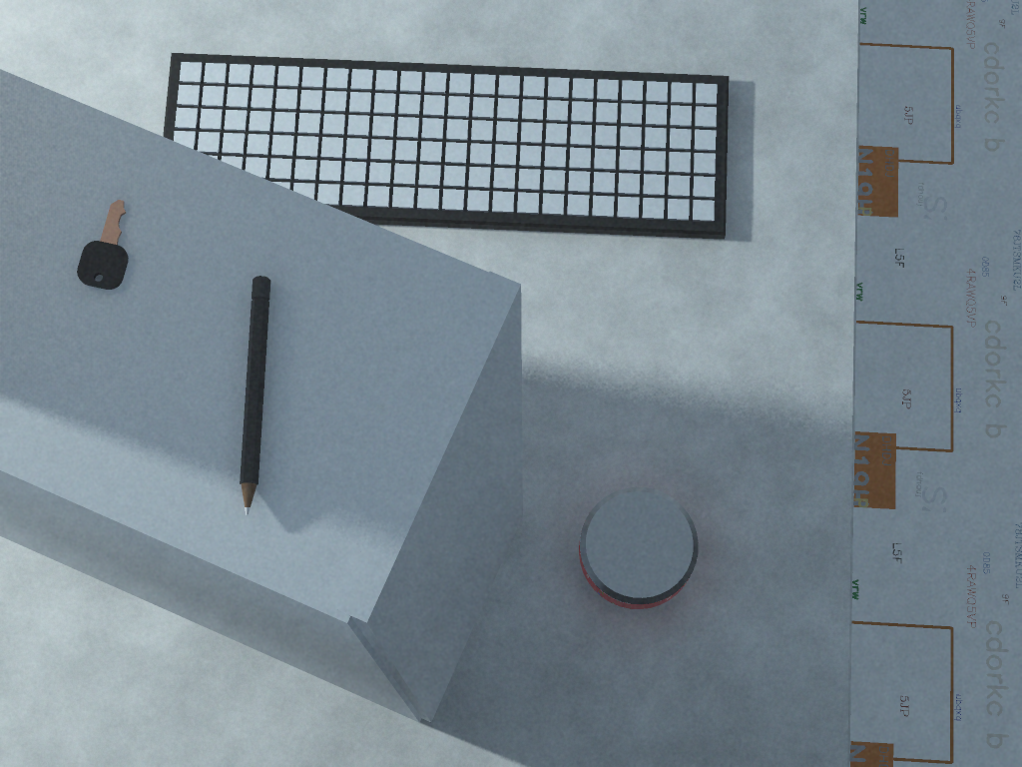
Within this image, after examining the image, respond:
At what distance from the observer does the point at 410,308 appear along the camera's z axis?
84.3cm

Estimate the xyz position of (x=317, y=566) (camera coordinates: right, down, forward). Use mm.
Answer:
(-83, 79, 815)

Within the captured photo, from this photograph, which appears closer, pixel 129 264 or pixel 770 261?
pixel 129 264

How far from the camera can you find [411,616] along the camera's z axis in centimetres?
96.3

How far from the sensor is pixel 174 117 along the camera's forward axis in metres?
1.462

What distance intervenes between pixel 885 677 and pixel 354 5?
3.042 ft

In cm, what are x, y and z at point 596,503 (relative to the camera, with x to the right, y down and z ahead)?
(6.3, 8.9, 139.9)

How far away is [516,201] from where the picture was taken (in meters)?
1.443

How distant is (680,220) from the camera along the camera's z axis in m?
1.438

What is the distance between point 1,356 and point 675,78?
2.474 ft

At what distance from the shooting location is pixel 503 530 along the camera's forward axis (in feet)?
4.229

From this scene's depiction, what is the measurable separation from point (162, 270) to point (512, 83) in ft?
2.167

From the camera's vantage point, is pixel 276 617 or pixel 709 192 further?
pixel 709 192

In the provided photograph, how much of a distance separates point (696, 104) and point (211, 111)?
0.374m

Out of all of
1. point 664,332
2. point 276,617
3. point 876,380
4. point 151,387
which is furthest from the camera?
point 876,380

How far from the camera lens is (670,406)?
1.417m

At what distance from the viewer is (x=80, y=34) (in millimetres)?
1495
